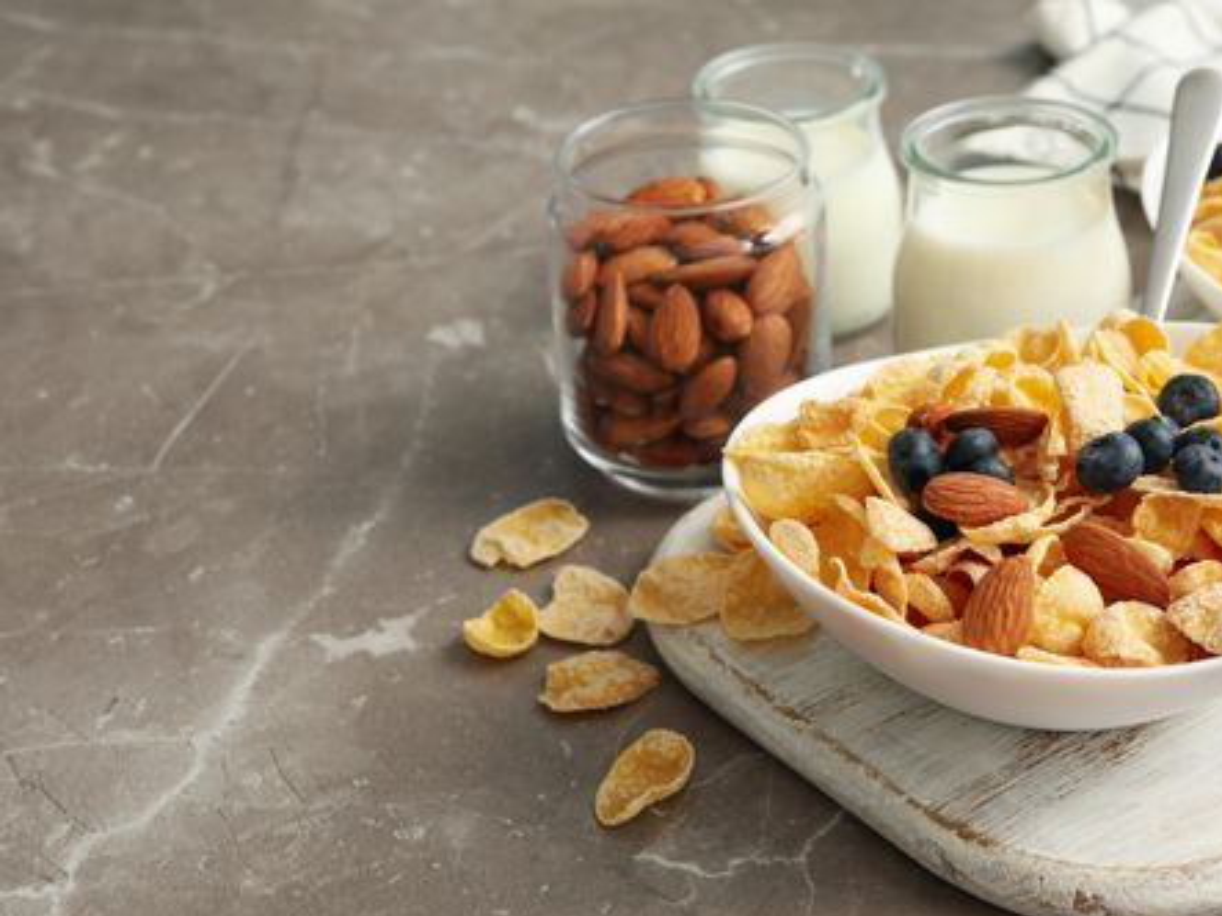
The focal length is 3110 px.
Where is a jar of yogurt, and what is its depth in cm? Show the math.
Position in the image: (834, 161)
Opposite edges: (784, 45), (886, 315)
Apparent span = √((886 - 784)² + (315 - 45)²) = 289 px
True span ≈ 8.2 cm
Distance = focal length · true span / apparent span = 3110 · 8.2 / 289 = 88.2 cm
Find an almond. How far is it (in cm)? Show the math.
Position in the image: (1115, 564)
Opposite edges: (1063, 533), (1168, 602)
Apparent span = √((1168 - 1063)² + (602 - 533)²) = 126 px
True span ≈ 2.7 cm
Distance = focal length · true span / apparent span = 3110 · 2.7 / 126 = 66.6 cm
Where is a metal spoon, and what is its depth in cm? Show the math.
Position in the image: (1182, 177)
Opposite edges: (1151, 315), (1206, 67)
Apparent span = √((1206 - 1151)² + (315 - 67)²) = 254 px
True span ≈ 6.6 cm
Distance = focal length · true span / apparent span = 3110 · 6.6 / 254 = 80.8 cm
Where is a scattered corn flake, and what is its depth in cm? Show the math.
Position in the image: (597, 682)
Opposite edges: (539, 696), (657, 671)
Apparent span = √((657 - 539)² + (696 - 671)²) = 121 px
True span ≈ 2.9 cm
Distance = focal length · true span / apparent span = 3110 · 2.9 / 121 = 74.5 cm
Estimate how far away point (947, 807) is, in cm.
68.0
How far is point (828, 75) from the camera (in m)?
0.900
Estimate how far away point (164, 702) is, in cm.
74.3
